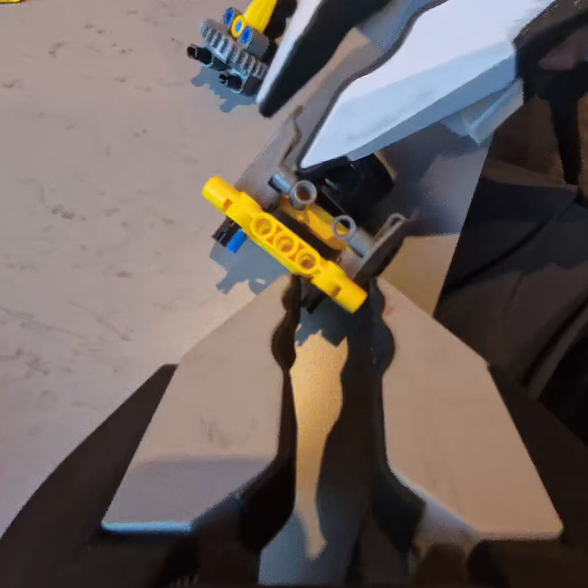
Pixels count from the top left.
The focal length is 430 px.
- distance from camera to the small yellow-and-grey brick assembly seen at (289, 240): 0.130 meters.
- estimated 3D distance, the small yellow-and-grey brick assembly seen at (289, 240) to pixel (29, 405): 0.094 meters.
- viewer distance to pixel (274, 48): 0.174 meters.
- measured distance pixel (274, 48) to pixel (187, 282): 0.097 meters.
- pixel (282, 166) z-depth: 0.139 meters.
